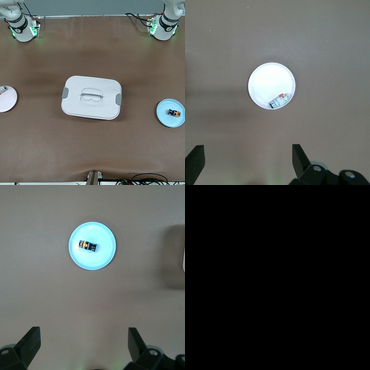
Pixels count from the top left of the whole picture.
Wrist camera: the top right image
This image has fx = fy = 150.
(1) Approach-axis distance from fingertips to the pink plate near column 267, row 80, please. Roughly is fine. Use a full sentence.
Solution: Depth-wise, along the approach, the pink plate near column 267, row 80 lies in front of the fingers by 44 centimetres.
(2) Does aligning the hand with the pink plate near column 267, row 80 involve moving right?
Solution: Yes.
